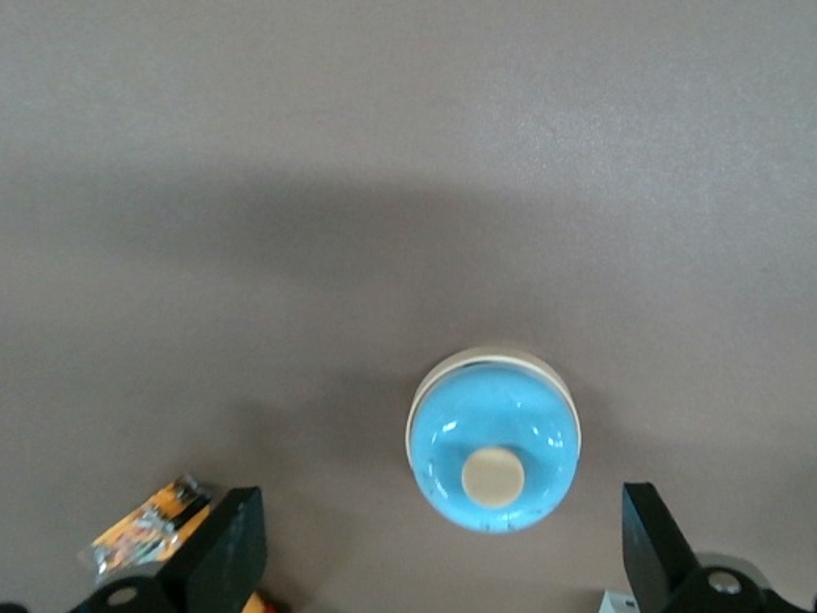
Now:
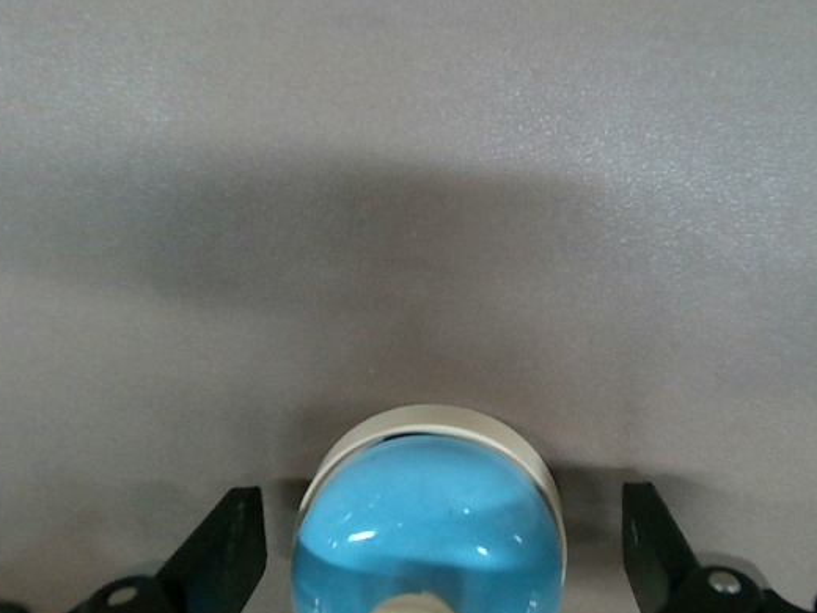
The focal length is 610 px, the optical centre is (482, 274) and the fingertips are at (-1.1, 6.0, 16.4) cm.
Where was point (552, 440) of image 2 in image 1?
[571, 369]
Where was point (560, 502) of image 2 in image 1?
[576, 408]
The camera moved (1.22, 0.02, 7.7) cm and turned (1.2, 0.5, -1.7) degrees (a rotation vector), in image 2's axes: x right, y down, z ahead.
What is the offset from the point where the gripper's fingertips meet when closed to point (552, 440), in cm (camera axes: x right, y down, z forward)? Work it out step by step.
Match in image 1: (571, 369)
Lens distortion: small
Without the rotation = (571, 369) rotated by (-1.2, -0.5, 1.7) degrees = (563, 385)
Shift in y = 385 - 440 = -55 px
Pixels from centre = 385 - 274 = 111 px
Depth = (focal length × move down - pixels from centre × move ahead) / shift = (610 × 0.02 - 111 × 7.7) / (-55) = (12.2 - 854.7) / (-55) = -842.5 / (-55) = 15.3 cm
Right of the camera = (x - centre x) × depth / focal length = (552 - 482) × 15.3 / 610 = 1.8 cm
Down from the camera = (y - centre y) × depth / focal length = (440 - 274) × 15.3 / 610 = 4.2 cm
From the fingertips = (right, down, depth) - fingertips = (1.8, 4.2, 15.3) - (-1.1, 6.0, 16.4) = (2.9, -1.8, -1.1) cm
Between the fingers? no
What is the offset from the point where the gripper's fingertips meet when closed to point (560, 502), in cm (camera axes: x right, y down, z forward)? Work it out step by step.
Match in image 1: (576, 408)
Lens distortion: small
Without the rotation = (576, 408) rotated by (-1.2, -0.5, 1.7) degrees = (567, 424)
Shift in y = 424 - 502 = -78 px
Pixels from centre = 424 - 274 = 150 px
Depth = (focal length × move down - pixels from centre × move ahead) / shift = (610 × 0.02 - 150 × 7.7) / (-78) = (12.2 - 1155) / (-78) = -1142.8 / (-78) = 14.7 cm
Right of the camera = (x - centre x) × depth / focal length = (560 - 482) × 14.7 / 610 = 1.9 cm
Down from the camera = (y - centre y) × depth / focal length = (502 - 274) × 14.7 / 610 = 5.5 cm
From the fingertips = (right, down, depth) - fingertips = (1.9, 5.5, 14.7) - (-1.1, 6.0, 16.4) = (3.0, -0.5, -1.7) cm
Between the fingers? maybe
